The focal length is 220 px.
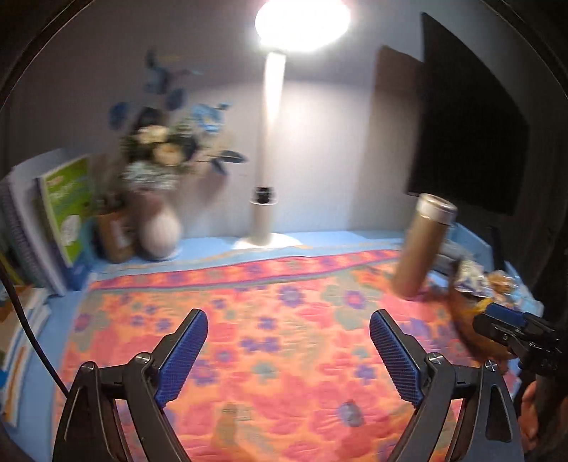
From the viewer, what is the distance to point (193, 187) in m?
0.474

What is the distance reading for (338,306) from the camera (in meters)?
0.352

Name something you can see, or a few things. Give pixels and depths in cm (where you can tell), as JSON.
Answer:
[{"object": "green book", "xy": [67, 206]}, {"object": "white lamp", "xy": [270, 141], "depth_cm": 39.7}]

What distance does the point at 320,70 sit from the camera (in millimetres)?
406

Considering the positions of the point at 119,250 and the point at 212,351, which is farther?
the point at 119,250

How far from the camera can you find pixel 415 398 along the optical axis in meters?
0.048

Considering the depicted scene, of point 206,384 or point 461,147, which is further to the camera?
point 461,147

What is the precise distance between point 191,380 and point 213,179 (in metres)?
0.409

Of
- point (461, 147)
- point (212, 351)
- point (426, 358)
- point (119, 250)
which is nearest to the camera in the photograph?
point (426, 358)

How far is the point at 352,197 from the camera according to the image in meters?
0.583

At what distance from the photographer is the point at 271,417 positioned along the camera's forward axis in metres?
0.180

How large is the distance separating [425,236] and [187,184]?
50.0cm

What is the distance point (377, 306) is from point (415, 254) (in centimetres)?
11.6

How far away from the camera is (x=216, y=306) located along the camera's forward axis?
0.331 m

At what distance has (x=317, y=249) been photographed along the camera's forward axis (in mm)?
479

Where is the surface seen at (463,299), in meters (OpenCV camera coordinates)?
(0.302, 0.106, 0.263)

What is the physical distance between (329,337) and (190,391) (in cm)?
21.0

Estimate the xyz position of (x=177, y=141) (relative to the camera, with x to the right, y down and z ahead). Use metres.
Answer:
(-0.198, -0.171, 0.352)
